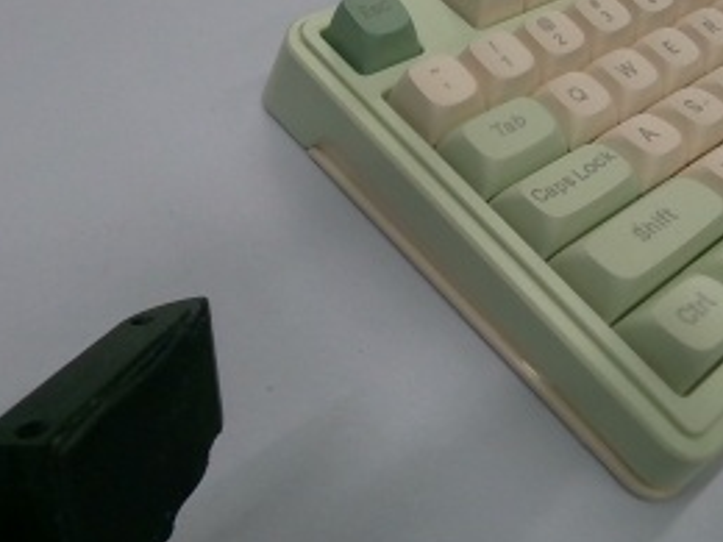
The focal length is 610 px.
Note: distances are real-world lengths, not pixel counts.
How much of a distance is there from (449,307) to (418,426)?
0.031 meters

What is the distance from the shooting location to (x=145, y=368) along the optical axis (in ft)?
0.245

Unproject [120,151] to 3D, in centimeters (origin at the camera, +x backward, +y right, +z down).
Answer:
(-17.5, -6.6, -3.3)

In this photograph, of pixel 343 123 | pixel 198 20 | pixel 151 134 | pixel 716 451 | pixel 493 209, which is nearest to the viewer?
pixel 716 451

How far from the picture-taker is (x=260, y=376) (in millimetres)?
133

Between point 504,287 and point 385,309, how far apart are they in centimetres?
3.2

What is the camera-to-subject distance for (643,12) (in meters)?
0.161

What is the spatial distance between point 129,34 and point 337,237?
11.0 cm

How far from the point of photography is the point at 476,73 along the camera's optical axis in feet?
0.473

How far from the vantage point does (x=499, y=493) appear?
117mm

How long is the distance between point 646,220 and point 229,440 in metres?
0.097

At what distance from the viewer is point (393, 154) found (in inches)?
5.40

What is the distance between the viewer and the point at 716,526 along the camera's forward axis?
11.1cm

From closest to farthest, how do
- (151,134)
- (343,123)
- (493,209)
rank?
(493,209), (343,123), (151,134)

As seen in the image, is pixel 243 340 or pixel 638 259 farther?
pixel 243 340

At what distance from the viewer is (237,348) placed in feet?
0.451

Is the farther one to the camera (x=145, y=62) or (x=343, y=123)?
(x=145, y=62)

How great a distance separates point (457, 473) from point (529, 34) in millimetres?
108

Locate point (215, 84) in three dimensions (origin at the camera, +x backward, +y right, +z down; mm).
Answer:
(-193, -44, -57)

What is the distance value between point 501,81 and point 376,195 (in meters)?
0.041

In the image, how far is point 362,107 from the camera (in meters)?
0.144

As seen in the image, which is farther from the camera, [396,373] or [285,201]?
[285,201]

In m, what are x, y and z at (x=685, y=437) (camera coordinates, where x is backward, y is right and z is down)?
(-0.102, 0.058, 0.030)
